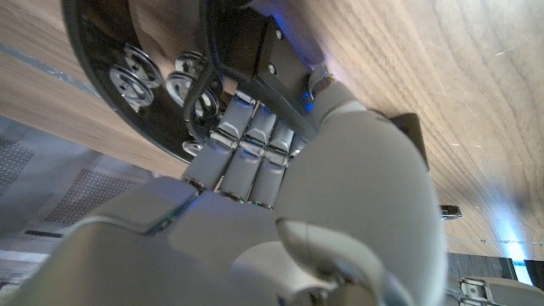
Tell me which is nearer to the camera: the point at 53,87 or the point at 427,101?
the point at 427,101

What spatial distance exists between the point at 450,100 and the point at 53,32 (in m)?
0.32

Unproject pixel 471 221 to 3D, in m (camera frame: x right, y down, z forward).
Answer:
(0.358, 0.105, 0.345)

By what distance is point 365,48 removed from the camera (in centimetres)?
11.8

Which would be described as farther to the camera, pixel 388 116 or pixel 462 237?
pixel 462 237

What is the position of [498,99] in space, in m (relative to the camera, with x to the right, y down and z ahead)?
(0.155, -0.039, 0.131)

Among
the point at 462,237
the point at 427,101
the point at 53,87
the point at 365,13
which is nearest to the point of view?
the point at 365,13

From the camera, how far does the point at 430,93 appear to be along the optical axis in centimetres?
13.7

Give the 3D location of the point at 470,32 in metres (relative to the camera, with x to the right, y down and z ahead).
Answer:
(0.105, -0.063, 0.102)

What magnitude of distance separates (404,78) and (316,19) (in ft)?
0.24

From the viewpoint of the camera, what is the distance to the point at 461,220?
13.82 inches

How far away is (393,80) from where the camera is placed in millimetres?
133

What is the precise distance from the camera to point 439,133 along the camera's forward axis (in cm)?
16.9

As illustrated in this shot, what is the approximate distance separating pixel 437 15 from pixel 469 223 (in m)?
0.42

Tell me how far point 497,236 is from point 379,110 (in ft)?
1.56

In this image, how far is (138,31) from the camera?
0.450 ft

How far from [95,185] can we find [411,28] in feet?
1.77

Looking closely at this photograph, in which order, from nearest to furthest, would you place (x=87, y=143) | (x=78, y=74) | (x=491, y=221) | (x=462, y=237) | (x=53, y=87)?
(x=78, y=74) → (x=53, y=87) → (x=491, y=221) → (x=87, y=143) → (x=462, y=237)

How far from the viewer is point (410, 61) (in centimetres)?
12.1

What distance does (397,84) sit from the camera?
136 millimetres

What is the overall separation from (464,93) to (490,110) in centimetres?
3.0

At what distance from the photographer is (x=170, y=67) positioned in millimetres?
162
